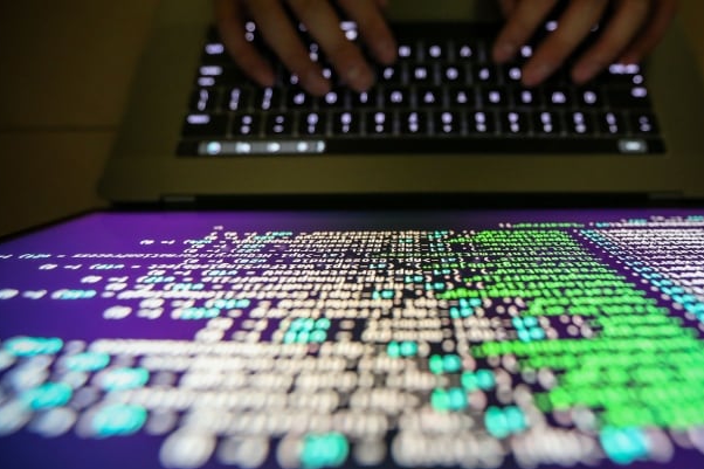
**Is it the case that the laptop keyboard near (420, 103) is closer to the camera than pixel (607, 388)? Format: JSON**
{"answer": false}

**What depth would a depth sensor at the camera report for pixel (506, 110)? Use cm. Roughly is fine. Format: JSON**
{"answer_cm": 33}

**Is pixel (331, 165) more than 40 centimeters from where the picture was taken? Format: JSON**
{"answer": false}

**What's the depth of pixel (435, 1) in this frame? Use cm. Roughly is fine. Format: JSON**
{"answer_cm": 36}

